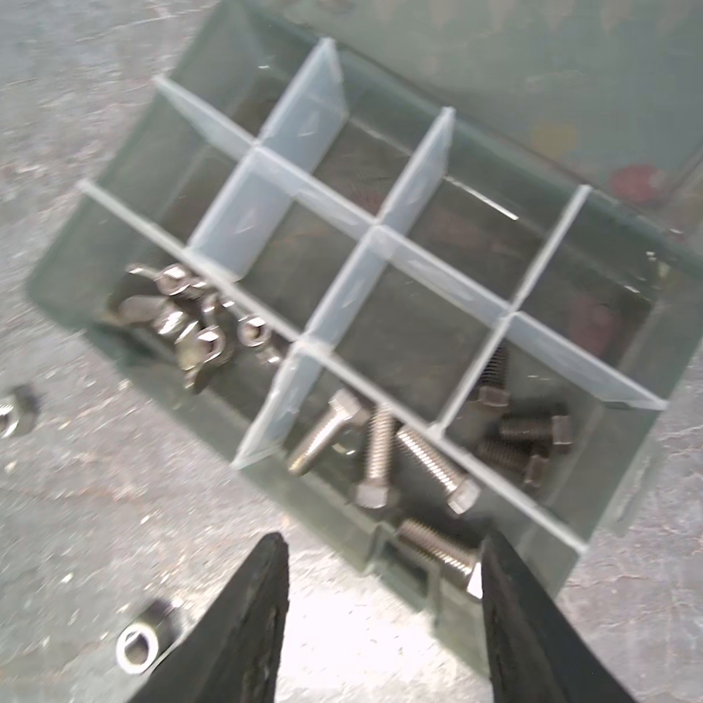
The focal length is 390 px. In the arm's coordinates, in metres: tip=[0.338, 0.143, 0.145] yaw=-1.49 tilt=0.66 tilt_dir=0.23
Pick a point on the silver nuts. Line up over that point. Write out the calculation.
Silver nuts: at (184, 322)
Going straight down, the gripper lands at: (406, 478)
Offset right in the picture ~ -0.128 m
Offset up in the picture ~ 0.084 m
Picture right, in the arm's axes = (cos(yaw), sin(yaw)) = (cos(-1.49), sin(-1.49)) = (0.081, -0.997)
Picture up, in the arm's axes = (-sin(yaw), cos(yaw)) = (0.997, 0.081)
Move = offset right * picture right + offset up * picture up = -0.128 * (0.081, -0.997) + 0.084 * (0.997, 0.081) = (0.073, 0.134) m
Goal = tip + move = (0.338, 0.143) + (0.073, 0.134) = (0.411, 0.277) m
Length of the move = sqrt(0.073**2 + 0.134**2) = 0.153 m
Already lined up (within 0.02 m)? 0.153 >= 0.02, so no
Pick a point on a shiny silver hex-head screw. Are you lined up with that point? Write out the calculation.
Shiny silver hex-head screw: at (434, 545)
Going straight down, the gripper lands at: (406, 478)
Offset right in the picture ~ 0.015 m
Offset up in the picture ~ -0.029 m
Picture right, in the arm's axes = (cos(yaw), sin(yaw)) = (cos(-1.49), sin(-1.49)) = (0.081, -0.997)
Picture up, in the arm's axes = (-sin(yaw), cos(yaw)) = (0.997, 0.081)
Move = offset right * picture right + offset up * picture up = 0.015 * (0.081, -0.997) + (-0.029) * (0.997, 0.081) = (-0.028, -0.017) m
Goal = tip + move = (0.338, 0.143) + (-0.028, -0.017) = (0.310, 0.126) m
Length of the move = sqrt((-0.028)**2 + (-0.017)**2) = 0.033 m
Lined up (within 0.02 m)? 0.033 >= 0.02, so no
